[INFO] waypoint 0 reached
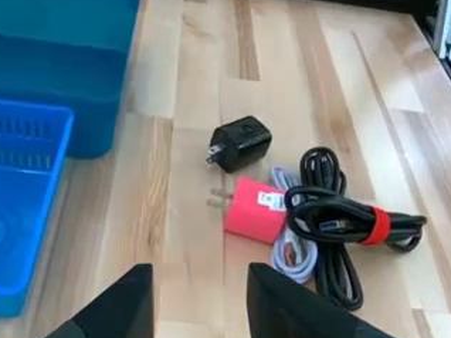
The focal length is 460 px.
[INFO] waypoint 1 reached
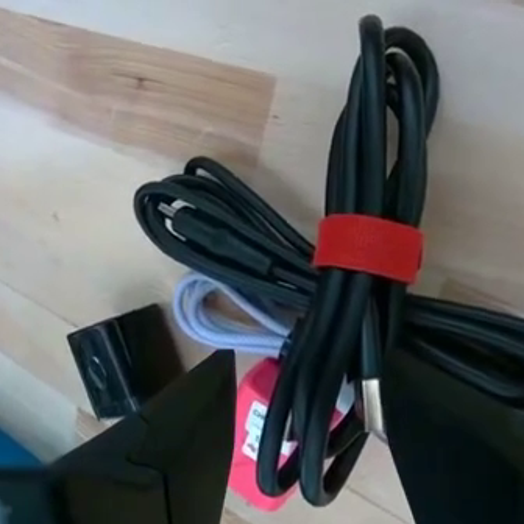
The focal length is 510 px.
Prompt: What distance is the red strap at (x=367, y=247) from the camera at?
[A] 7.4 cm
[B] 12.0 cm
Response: [B] 12.0 cm

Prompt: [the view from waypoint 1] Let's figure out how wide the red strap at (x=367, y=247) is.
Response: 1.4 cm

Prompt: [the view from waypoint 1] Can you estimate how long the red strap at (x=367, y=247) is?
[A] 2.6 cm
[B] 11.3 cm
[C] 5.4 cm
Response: [A] 2.6 cm

